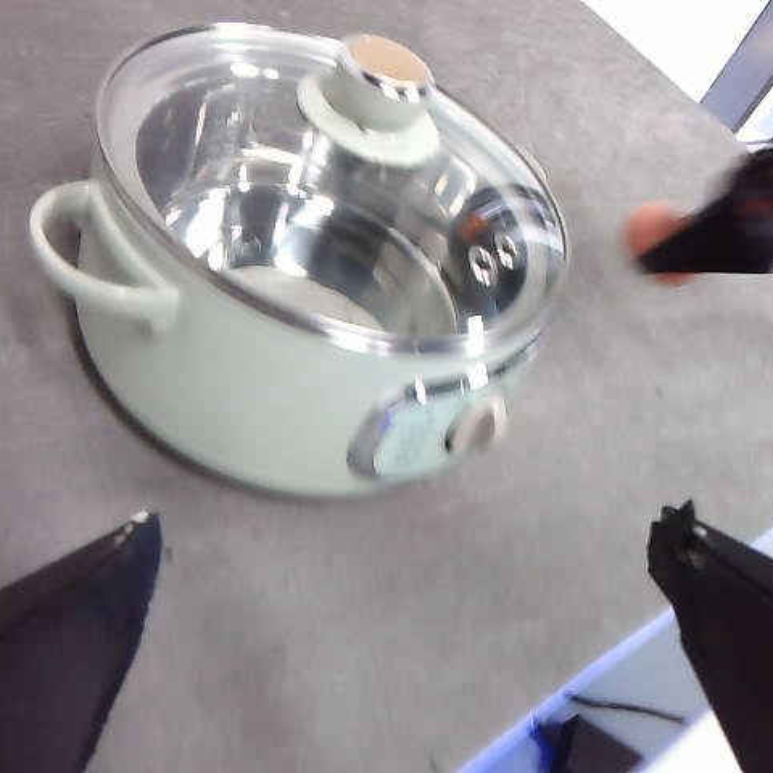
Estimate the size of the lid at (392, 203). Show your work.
Actual span ≈ 23.9 cm
Edges: (106, 84), (559, 273)
Span in the image = √((559 - 106)² + (273 - 84)²) = 491 px
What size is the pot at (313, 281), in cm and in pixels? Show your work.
Actual span ≈ 21.6 cm
Edges: (98, 141), (518, 377)
Span in the image = √((518 - 98)² + (377 - 141)²) = 482 px
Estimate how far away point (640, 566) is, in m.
0.463
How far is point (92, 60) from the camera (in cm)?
58.9
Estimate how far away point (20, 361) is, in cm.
39.7
